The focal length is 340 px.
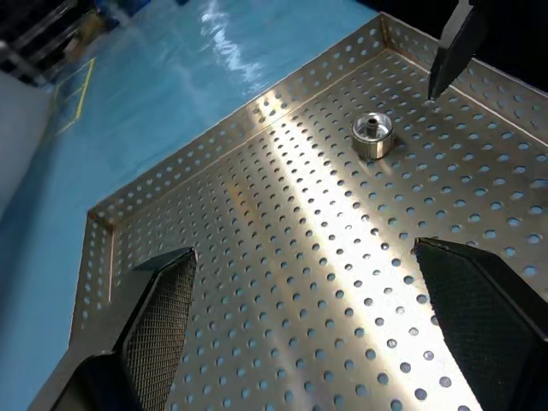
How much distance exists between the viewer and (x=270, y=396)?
0.23 m

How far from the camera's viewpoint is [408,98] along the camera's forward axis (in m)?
0.32

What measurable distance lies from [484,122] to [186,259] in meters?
0.27

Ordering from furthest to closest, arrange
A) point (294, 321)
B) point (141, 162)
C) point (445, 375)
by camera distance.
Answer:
point (141, 162) → point (294, 321) → point (445, 375)

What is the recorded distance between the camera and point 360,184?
11.50 inches

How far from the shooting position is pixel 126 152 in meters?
0.54

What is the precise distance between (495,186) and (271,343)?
198 mm

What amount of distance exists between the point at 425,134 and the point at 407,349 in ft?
0.58

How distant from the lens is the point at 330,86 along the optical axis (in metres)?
0.39

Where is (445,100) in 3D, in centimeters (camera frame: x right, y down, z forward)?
(15.1, -9.4, 29.7)

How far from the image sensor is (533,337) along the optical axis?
0.06m

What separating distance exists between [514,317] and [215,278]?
10.73 inches

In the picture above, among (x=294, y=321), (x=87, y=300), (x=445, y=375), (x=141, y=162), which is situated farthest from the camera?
(x=141, y=162)

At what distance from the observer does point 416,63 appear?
1.117 ft

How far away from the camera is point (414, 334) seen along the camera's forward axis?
212mm

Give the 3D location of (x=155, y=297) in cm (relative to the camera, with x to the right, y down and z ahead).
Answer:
(-2.6, 2.0, 7.4)

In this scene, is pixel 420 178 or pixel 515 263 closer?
pixel 515 263

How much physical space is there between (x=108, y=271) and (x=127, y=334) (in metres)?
0.37

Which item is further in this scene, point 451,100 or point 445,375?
point 451,100

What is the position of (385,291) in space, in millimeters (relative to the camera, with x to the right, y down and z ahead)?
(77, 59, 235)

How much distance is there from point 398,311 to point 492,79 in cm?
19.0

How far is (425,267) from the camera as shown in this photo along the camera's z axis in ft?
0.33
